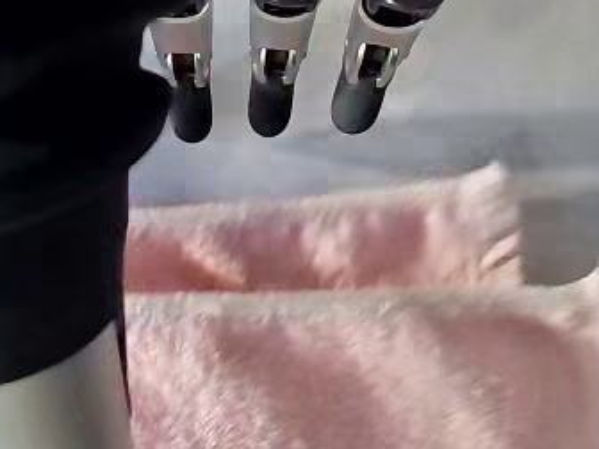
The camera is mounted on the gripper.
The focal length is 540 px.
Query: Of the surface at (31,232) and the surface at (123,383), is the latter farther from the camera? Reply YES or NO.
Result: YES.
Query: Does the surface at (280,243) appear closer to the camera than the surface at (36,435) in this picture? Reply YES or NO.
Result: NO.
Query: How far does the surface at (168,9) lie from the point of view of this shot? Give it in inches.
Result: 2.3
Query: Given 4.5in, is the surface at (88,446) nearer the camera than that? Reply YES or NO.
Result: YES.
